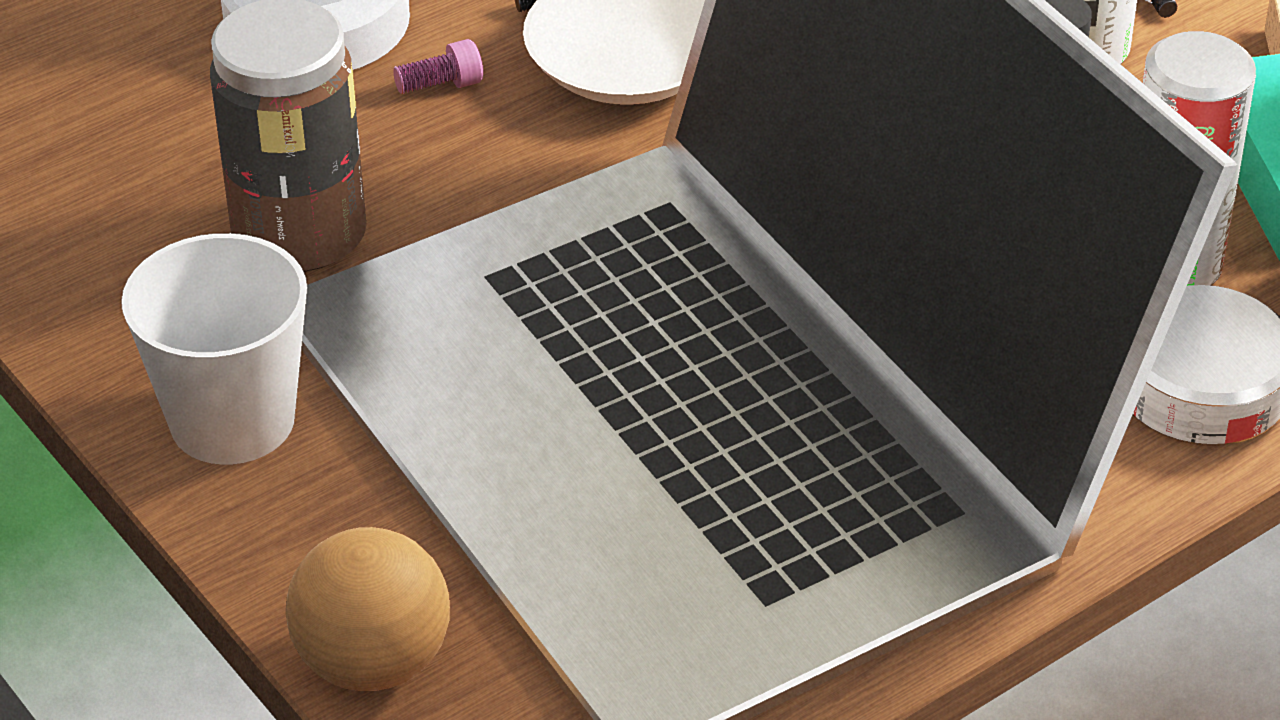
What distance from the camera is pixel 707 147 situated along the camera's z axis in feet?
5.14

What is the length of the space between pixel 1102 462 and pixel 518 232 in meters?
0.35

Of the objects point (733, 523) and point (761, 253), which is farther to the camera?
point (761, 253)

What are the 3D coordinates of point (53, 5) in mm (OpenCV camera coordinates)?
(-335, -203, 1714)

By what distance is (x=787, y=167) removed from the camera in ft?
4.96

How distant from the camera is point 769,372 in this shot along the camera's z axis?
1.47 m

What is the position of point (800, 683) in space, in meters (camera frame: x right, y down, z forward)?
(0.071, 0.144, 1.329)

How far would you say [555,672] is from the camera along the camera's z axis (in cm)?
133.6

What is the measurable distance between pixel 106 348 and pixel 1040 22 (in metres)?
0.50

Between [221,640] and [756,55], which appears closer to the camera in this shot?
[221,640]

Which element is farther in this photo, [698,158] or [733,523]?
[698,158]

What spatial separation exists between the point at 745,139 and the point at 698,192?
0.05 meters

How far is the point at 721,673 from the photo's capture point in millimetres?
1330

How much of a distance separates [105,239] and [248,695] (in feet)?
2.51

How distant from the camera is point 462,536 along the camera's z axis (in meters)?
1.39

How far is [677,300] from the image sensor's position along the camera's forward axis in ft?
4.95

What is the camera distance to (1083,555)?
1397mm
